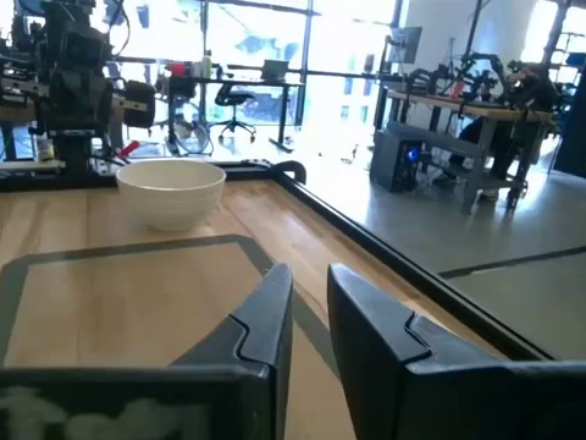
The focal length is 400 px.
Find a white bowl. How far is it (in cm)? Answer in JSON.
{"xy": [164, 177], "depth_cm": 62.8}
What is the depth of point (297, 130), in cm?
473.2
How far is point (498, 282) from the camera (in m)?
2.174
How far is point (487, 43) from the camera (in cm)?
370.5
